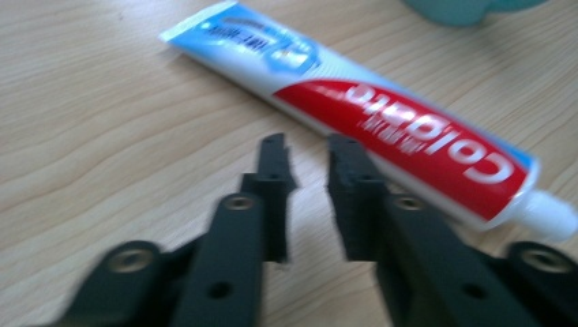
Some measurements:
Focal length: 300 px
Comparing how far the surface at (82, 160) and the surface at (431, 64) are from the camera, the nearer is the surface at (82, 160).
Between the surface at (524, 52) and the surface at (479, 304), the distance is 241 mm.
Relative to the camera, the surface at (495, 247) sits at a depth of 135 mm.
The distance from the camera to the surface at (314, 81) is 138 mm.
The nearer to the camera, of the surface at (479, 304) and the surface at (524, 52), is the surface at (479, 304).
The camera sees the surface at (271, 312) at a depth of 116 mm.
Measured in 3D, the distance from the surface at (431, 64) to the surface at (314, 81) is 104 mm.
